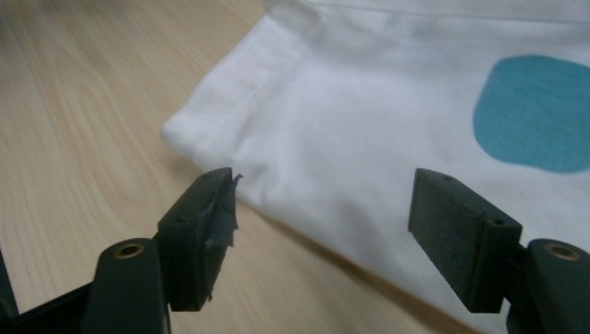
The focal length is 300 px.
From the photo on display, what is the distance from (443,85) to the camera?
187 millimetres

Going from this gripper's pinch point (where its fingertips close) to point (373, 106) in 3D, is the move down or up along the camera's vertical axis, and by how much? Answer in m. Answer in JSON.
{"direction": "up", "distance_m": 0.044}

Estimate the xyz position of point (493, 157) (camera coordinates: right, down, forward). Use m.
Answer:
(0.109, -0.005, 0.164)

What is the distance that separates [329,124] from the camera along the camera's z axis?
172 mm

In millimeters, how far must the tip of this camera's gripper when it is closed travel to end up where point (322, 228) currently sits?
43

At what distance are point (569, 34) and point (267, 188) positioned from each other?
22.8 cm

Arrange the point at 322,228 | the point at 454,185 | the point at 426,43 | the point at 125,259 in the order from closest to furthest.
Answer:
the point at 125,259 < the point at 454,185 < the point at 322,228 < the point at 426,43

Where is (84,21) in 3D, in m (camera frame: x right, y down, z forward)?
(-0.167, -0.117, 0.239)

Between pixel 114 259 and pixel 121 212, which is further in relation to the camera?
pixel 121 212

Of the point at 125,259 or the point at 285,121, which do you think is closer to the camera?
the point at 125,259

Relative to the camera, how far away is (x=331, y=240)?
0.15 metres

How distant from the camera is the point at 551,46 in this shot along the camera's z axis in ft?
0.66

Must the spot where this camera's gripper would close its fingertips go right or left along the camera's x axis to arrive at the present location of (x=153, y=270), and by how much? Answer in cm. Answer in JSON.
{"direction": "left", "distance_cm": 3.6}

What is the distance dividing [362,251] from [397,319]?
0.106 ft

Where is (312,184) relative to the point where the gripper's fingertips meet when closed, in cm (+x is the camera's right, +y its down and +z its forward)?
(0.1, 0.0, 4.3)

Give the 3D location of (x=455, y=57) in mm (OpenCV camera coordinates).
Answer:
(107, -73, 198)

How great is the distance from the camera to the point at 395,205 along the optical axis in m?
0.15

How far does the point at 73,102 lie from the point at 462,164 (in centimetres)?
24.3

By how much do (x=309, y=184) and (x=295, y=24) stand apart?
122 millimetres

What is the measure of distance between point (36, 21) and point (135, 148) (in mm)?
161

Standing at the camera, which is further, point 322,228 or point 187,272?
point 322,228

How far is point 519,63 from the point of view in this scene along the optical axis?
0.20 meters

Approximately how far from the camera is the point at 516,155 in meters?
0.17

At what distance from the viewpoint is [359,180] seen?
0.16 meters

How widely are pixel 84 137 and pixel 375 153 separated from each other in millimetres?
174

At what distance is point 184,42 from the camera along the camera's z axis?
0.745 ft

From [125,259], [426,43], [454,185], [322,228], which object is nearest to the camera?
[125,259]
